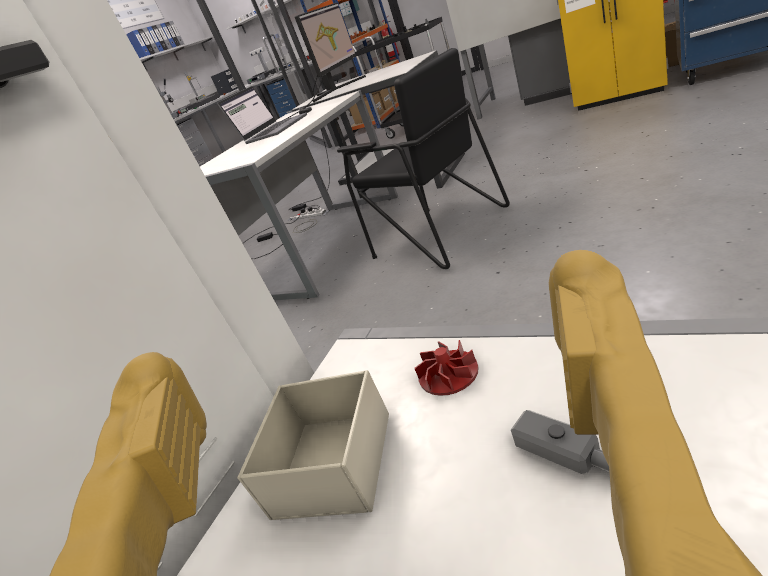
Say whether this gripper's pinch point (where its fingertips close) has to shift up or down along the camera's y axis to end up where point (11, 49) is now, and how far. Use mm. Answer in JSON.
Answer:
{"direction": "up", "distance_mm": 199}

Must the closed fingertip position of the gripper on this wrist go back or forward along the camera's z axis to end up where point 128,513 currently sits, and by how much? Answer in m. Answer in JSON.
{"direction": "back", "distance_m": 0.045}

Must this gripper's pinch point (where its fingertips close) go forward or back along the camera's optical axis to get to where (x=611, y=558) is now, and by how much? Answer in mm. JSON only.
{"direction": "forward", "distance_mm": 208}

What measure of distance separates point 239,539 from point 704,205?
7.259 ft

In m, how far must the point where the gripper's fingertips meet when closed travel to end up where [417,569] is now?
0.326

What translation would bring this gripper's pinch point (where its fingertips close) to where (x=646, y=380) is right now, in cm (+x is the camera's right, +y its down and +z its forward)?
(5.0, 0.0, -5.2)

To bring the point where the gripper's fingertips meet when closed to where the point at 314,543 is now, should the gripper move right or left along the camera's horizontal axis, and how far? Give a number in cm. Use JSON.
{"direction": "left", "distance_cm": 5.8}

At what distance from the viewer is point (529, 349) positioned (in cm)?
54.9

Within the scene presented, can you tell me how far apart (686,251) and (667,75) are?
2487 millimetres

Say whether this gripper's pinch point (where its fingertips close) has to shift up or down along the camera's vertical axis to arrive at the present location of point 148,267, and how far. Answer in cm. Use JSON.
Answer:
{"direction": "up", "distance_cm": 3.7}

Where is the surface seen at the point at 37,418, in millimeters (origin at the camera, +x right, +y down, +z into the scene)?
(-285, 107, 394)

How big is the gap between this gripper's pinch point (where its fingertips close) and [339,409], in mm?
428

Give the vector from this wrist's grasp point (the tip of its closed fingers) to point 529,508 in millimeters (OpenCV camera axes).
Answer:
(124, 165, 259)

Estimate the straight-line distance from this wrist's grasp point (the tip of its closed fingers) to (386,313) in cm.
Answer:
202.5

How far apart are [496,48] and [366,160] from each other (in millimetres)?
3601

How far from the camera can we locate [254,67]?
7614mm

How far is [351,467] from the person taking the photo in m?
0.420

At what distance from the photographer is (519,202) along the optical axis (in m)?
2.637

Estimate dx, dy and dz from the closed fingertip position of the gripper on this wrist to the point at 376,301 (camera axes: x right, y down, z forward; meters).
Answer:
(-0.031, 0.048, 2.142)

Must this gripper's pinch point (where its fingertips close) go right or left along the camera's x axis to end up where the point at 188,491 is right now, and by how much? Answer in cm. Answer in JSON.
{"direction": "left", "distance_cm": 4.0}
